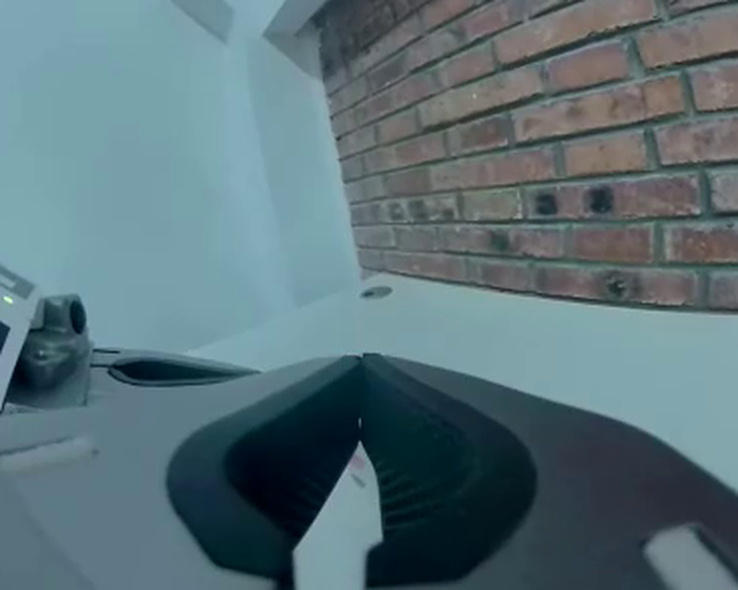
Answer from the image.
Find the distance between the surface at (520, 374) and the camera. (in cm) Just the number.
31.7
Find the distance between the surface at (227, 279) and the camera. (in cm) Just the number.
72.9
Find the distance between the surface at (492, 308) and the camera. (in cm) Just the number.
46.3
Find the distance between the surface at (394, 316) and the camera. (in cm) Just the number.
52.1
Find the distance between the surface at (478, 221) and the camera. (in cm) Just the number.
48.0
